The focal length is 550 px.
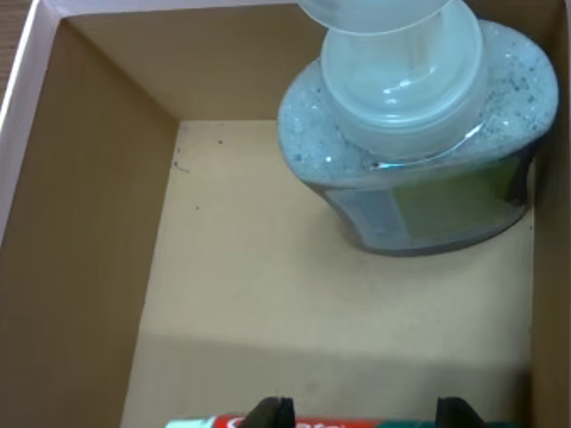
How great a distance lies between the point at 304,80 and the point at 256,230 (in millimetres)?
116

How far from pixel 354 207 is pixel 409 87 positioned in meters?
0.06

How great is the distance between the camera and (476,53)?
0.13m

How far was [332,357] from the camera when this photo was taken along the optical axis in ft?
0.79

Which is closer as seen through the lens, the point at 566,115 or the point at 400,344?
the point at 566,115

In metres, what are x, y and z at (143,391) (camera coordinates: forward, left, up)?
(0.264, 0.065, -0.083)

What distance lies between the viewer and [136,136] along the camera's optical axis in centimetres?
26.4

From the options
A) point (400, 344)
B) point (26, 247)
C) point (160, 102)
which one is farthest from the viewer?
point (160, 102)

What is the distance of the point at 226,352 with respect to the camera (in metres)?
0.26

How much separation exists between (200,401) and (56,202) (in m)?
0.11

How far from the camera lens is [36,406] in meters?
0.21

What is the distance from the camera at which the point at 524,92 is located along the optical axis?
148mm

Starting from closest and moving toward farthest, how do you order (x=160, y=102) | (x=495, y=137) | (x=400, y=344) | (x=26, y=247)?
(x=495, y=137)
(x=26, y=247)
(x=400, y=344)
(x=160, y=102)

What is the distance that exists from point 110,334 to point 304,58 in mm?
147

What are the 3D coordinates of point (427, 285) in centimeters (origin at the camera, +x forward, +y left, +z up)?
(23.6, -6.3, -3.1)

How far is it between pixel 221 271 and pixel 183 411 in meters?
0.07

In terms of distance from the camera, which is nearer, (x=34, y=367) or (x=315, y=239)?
(x=34, y=367)

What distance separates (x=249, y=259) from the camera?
0.27 metres

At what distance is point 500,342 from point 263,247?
0.12 metres

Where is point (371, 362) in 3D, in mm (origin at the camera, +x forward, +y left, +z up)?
(234, -38, -65)

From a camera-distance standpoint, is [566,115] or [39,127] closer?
[566,115]

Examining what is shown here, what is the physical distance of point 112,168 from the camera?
0.25 meters

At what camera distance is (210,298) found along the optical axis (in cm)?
26.7
